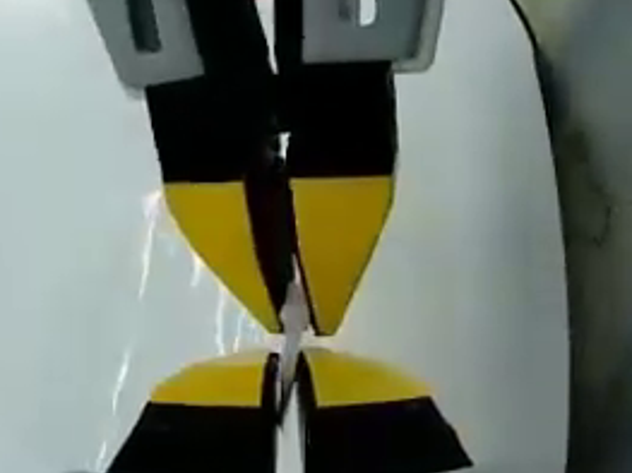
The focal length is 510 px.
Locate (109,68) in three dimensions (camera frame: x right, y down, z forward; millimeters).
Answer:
(-173, -135, 385)

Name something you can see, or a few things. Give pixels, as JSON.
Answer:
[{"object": "clear plastic zip bag", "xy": [287, 330]}]

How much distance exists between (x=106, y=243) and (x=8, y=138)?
0.574 feet

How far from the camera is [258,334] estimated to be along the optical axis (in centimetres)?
24.1

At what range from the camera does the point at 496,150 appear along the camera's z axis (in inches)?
10.38

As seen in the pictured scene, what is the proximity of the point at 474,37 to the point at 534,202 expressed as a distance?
0.443 feet

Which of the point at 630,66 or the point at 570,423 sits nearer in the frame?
the point at 570,423

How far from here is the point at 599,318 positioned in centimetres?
21.0

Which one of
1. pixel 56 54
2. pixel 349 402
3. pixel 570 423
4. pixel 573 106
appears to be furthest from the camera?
pixel 56 54

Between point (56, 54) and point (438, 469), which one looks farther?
point (56, 54)

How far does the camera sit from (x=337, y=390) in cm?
10.1

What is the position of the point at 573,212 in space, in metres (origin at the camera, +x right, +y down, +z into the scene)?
(0.134, -0.007, 0.244)

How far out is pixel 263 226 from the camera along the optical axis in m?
0.127

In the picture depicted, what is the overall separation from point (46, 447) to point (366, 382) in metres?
0.209

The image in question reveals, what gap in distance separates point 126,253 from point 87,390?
3.31 inches

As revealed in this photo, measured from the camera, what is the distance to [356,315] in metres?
0.236

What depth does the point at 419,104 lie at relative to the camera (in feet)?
0.960

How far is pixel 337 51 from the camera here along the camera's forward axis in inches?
3.79
